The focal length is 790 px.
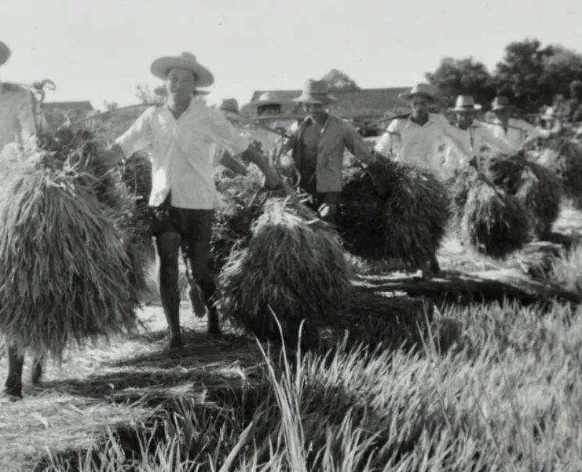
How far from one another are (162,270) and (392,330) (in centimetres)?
134

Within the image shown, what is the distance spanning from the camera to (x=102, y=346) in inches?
165

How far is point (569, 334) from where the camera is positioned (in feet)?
13.2

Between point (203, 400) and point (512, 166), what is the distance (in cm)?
700

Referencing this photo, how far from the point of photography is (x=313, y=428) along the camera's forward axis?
286 cm

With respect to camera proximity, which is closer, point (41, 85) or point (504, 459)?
point (504, 459)

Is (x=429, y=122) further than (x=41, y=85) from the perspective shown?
Yes

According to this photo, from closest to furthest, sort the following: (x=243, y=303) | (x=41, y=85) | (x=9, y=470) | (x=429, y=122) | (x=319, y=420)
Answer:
1. (x=9, y=470)
2. (x=319, y=420)
3. (x=41, y=85)
4. (x=243, y=303)
5. (x=429, y=122)

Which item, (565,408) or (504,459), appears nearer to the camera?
(504,459)

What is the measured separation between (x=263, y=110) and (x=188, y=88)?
633 inches

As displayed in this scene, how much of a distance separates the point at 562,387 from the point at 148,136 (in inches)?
96.1

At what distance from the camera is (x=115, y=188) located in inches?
145

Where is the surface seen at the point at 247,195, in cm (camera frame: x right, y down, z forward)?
(-26, -24, 469)

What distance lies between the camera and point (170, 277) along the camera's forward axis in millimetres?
4339

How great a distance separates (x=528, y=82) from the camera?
4812cm

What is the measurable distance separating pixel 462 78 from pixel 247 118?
4590 cm

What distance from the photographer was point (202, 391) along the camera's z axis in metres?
3.11

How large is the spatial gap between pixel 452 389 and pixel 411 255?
2.62 metres

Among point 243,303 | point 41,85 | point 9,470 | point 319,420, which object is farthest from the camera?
point 243,303

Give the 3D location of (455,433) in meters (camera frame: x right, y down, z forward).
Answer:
(0.58, 0.70, 2.81)

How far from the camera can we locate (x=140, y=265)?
147 inches

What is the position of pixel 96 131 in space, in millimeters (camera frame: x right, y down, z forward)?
(-905, -485, 3684)

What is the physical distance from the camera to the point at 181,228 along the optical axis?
4.40 meters
